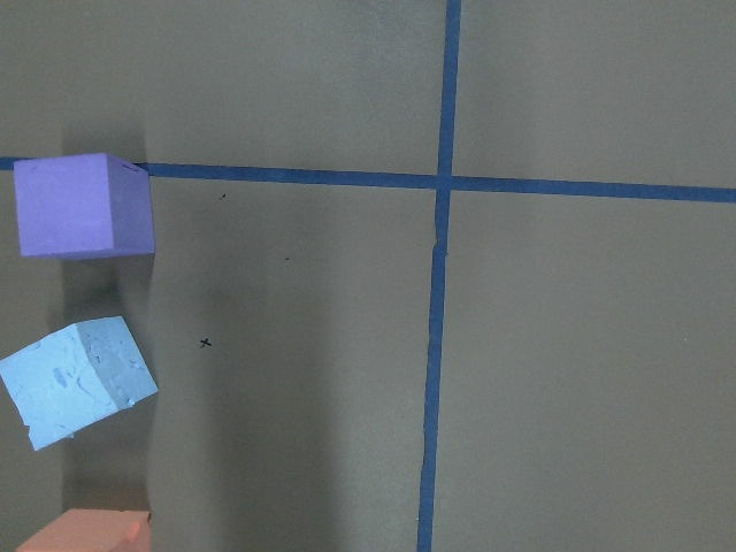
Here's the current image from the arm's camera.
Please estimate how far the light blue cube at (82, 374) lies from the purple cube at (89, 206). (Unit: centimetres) 10.4
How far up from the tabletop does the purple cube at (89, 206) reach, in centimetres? 6.0
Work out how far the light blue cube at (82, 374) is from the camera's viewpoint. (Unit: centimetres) 32.8
